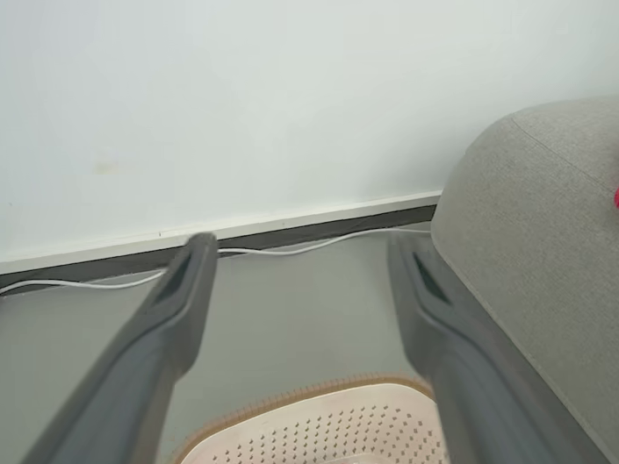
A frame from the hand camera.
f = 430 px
Which of the point at (601, 232) and the point at (176, 185) is at the greater distance from the camera? Use a full sentence.
Ranking the point at (601, 232) and the point at (176, 185) by depth, the farther comes out as the point at (176, 185).

How much distance lies between the point at (177, 59) and the point at (407, 455), point to point? Use a full sentence.
The point at (177, 59) and the point at (407, 455) are 0.486 m apart.

Tell which is farther away: the point at (148, 82) or the point at (293, 246). Use a full sentence.
Depth comparison of the point at (148, 82) and the point at (293, 246): the farther is the point at (293, 246).

